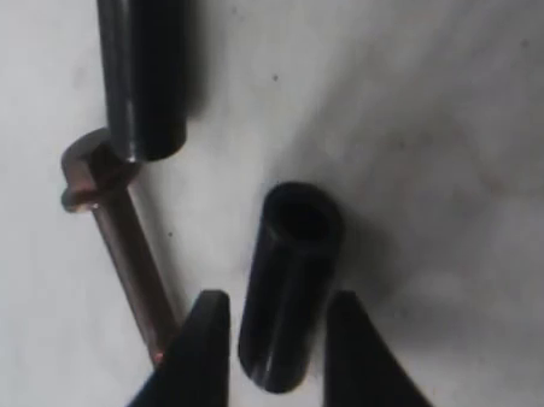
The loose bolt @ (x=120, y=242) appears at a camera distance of 13.4 cm.
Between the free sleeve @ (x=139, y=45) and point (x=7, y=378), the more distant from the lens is point (x=7, y=378).
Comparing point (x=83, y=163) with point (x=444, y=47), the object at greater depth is point (x=83, y=163).
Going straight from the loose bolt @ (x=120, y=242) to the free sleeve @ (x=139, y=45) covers 4.9 cm.
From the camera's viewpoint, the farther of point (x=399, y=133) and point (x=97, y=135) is point (x=97, y=135).
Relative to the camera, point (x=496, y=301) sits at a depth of 11.0 cm.
